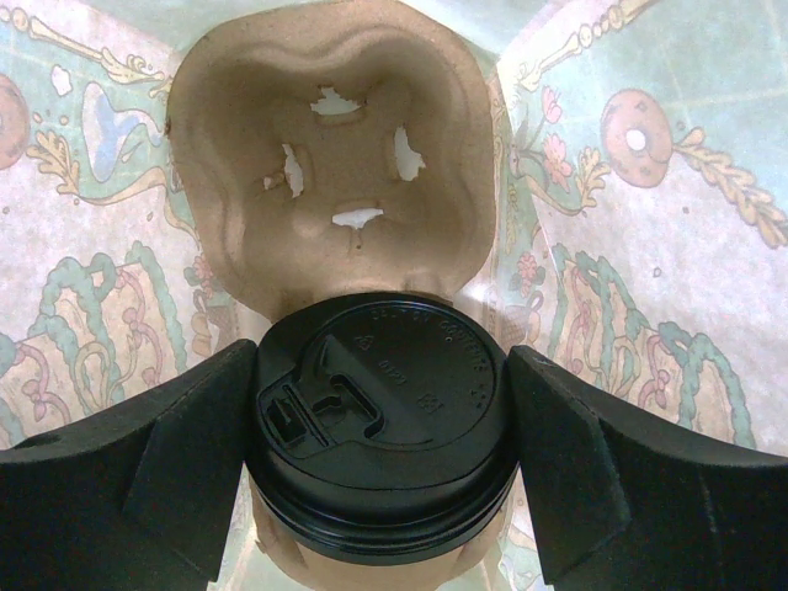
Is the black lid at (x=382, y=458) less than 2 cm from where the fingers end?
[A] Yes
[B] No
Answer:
[B]
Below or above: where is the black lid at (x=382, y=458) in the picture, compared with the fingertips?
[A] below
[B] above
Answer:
[A]
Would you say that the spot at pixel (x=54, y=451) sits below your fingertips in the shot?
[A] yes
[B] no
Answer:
[A]
